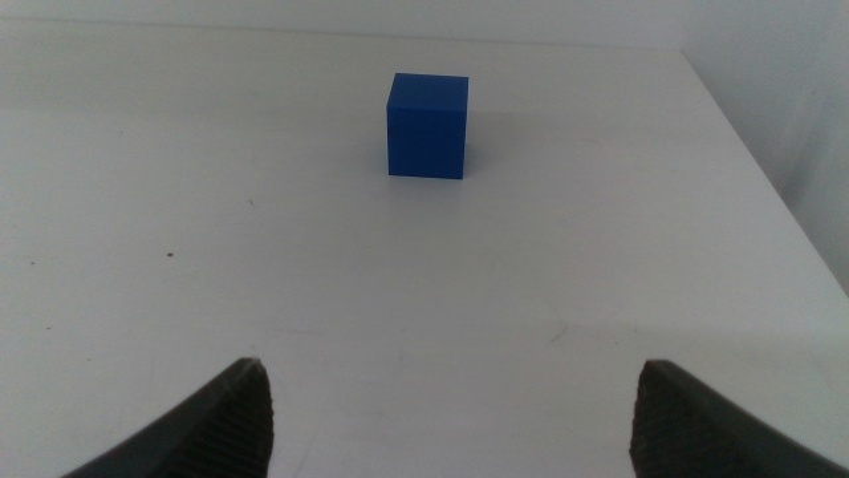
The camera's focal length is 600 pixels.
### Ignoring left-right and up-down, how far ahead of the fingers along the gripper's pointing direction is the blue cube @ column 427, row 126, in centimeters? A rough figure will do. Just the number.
29

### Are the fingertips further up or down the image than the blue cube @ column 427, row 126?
down

